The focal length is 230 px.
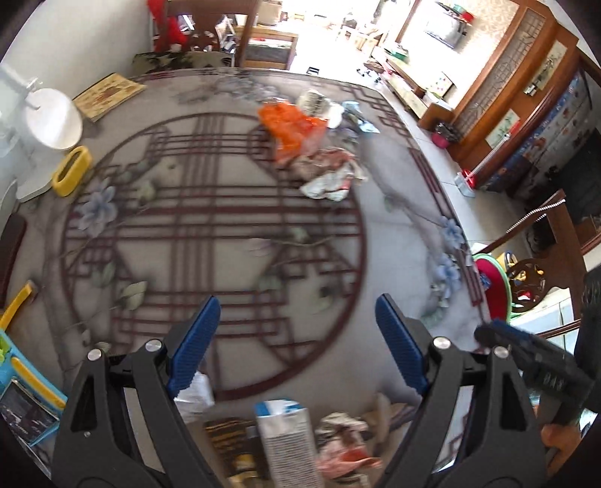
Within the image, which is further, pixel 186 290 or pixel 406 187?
pixel 406 187

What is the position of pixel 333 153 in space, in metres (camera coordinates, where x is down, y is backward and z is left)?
(-0.101, -0.271, -0.043)

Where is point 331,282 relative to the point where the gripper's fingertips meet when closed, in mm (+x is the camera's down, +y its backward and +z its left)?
(19, -132, -38)

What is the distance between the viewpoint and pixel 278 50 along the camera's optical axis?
1534 mm

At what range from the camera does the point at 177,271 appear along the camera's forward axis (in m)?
0.23

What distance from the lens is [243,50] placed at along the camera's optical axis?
66.8cm

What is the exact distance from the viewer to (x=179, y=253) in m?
0.24

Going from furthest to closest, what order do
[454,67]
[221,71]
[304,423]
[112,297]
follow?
1. [454,67]
2. [221,71]
3. [112,297]
4. [304,423]

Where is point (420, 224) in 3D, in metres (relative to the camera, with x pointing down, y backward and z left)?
(-0.019, -0.344, -0.201)

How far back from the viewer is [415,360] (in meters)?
0.06

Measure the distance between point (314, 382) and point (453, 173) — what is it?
8.001 ft

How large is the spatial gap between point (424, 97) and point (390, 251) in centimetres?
276.3

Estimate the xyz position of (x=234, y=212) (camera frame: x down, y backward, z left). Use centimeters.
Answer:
(-2.9, -27.7, 7.9)

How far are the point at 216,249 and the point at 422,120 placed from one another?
2749 mm

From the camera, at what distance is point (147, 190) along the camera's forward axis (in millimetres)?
260

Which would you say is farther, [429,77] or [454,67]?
[429,77]

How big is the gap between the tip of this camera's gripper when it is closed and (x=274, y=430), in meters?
0.12

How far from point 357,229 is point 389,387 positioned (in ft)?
0.69

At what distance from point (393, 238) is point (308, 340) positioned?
0.19 m

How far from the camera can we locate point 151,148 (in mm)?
295

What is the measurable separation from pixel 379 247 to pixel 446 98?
9.801 feet

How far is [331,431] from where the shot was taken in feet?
0.50

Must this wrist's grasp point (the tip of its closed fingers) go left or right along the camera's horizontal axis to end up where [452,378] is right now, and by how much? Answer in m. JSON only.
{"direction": "right", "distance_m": 0.048}

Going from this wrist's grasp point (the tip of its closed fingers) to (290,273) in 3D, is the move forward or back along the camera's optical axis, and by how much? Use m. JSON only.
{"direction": "forward", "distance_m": 0.127}

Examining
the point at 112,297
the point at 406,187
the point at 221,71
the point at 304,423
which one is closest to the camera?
the point at 304,423

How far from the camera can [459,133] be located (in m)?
1.94

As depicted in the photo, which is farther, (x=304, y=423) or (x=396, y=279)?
(x=396, y=279)
